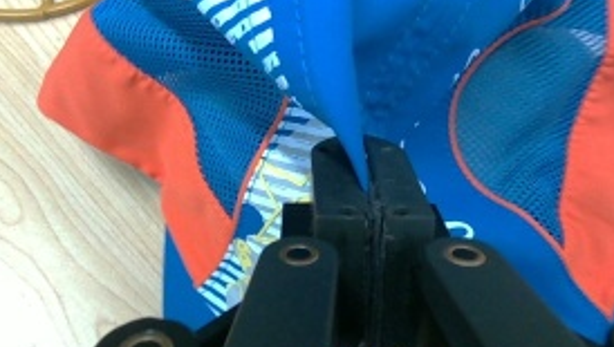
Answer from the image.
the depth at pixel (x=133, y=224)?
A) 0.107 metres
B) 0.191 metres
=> B) 0.191 metres
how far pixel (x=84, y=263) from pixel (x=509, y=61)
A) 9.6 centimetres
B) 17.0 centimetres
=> B) 17.0 centimetres
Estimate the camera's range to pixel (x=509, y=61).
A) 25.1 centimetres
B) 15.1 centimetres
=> B) 15.1 centimetres
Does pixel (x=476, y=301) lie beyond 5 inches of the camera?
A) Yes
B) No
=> B) No
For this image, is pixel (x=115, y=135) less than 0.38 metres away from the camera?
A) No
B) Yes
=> B) Yes
